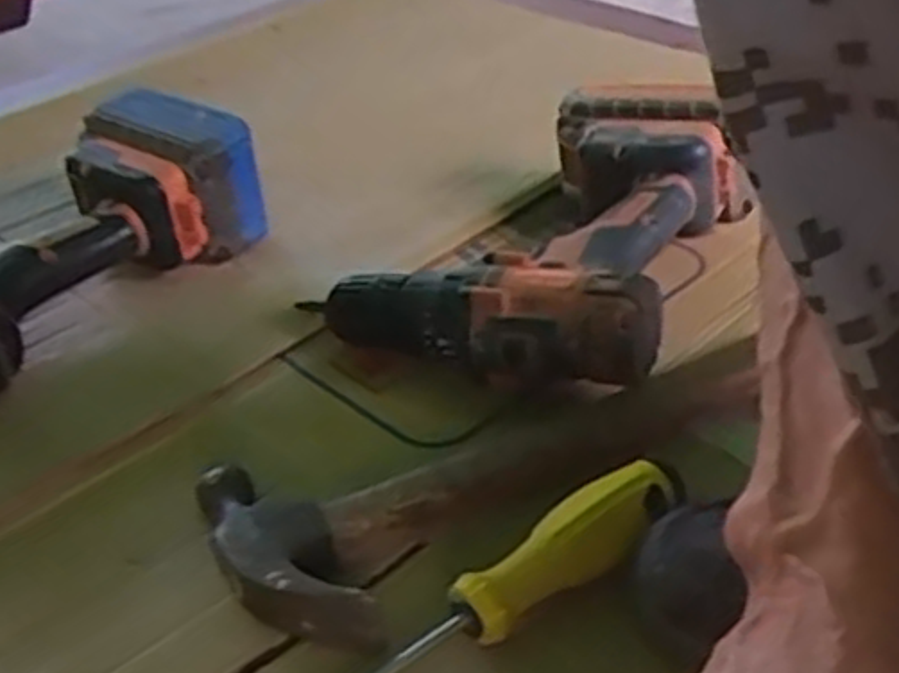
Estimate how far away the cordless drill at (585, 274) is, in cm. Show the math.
Edge pixels: (369, 347), (711, 87)
Real size ≈ 23.0 cm
Apparent size = √((711 − 369)² + (347 − 87)²) = 430 px
Focal length ≈ 1100 px
Distance from the camera = focal length × real size ÷ apparent size = 1100 × 23.0 ÷ 430 = 58.8 cm
